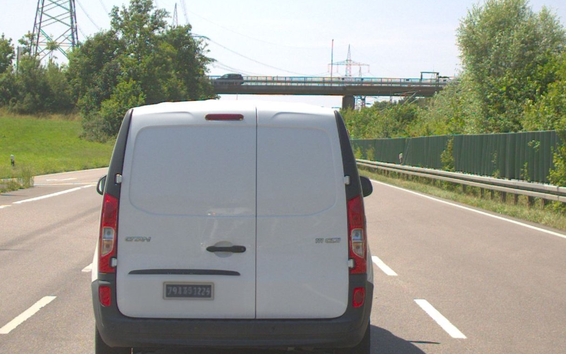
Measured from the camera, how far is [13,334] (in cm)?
1233

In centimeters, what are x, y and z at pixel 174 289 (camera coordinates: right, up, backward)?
(-65, -67, -948)

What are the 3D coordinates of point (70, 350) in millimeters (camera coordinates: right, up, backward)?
(-1531, -1234, -11379)

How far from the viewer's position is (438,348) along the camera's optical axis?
11.8 m

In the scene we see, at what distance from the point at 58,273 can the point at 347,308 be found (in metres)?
8.95

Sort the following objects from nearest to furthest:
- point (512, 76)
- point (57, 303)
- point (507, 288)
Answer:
point (57, 303)
point (507, 288)
point (512, 76)

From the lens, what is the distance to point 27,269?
18498mm

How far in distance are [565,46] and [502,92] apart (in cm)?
360

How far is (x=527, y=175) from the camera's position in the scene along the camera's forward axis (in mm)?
41252

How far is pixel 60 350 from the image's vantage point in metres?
11.6

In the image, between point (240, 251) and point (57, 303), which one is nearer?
point (240, 251)

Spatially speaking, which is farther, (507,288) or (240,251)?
(507,288)

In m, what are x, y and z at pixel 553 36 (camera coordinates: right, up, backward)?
(10.32, 5.31, -60.56)

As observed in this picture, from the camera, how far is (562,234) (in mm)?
27436

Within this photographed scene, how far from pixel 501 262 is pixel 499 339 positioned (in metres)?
8.14

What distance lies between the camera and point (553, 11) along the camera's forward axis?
202ft

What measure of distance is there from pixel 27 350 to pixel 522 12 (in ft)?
165

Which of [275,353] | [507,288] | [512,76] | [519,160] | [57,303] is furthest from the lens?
[512,76]

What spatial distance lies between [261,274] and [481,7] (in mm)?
52836

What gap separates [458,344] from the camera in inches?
477

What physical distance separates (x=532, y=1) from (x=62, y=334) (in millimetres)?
49927

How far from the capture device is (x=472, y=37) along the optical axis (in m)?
61.0

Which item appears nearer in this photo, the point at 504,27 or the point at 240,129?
the point at 240,129
